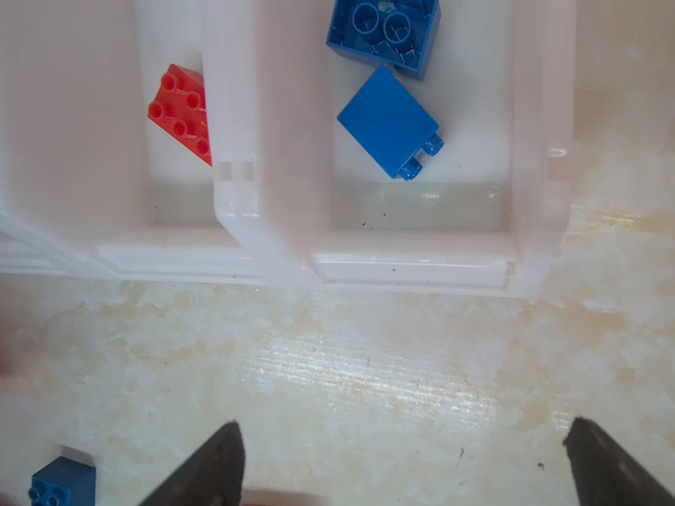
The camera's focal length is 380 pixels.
[request] Any idea how far the spot at pixel (57, 486) is from the spot at pixel (306, 315)?
[A] 56.3 cm
[B] 21.6 cm
[C] 34.9 cm
[D] 13.4 cm
[reply] B
[request] Compute the norm of the vector from the spot at pixel (596, 47) to the spot at pixel (151, 234).
[A] 52.3 cm
[B] 25.5 cm
[C] 12.5 cm
[reply] B
[request] What's the camera depth reading for the spot at pixel (151, 234)?
[A] 11.1 cm
[B] 23.7 cm
[C] 50.6 cm
[D] 5.2 cm
[reply] B
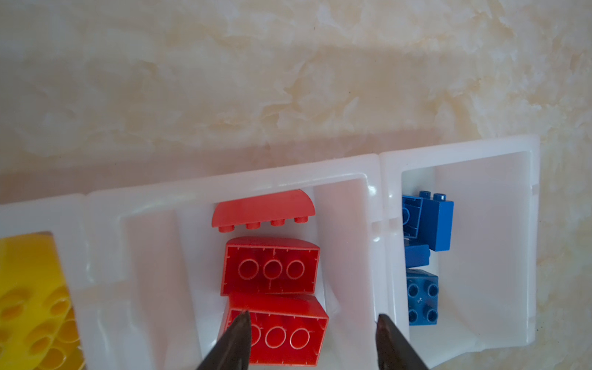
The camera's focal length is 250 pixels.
[request] Any idea how far the spot at pixel (277, 323) is from the spot at pixel (369, 274)?
[A] 6.4 cm
[B] 11.0 cm
[C] 3.8 cm
[reply] A
[request] Compute the norm of the vector from the spot at pixel (184, 134) to the spot at pixel (577, 253).
[A] 132.8 cm
[B] 66.9 cm
[C] 47.5 cm
[D] 94.2 cm
[reply] C
[request] What's the camera depth reading for the spot at pixel (577, 253)?
[A] 6.2 cm
[B] 29.6 cm
[C] 13.5 cm
[D] 64.6 cm
[reply] B
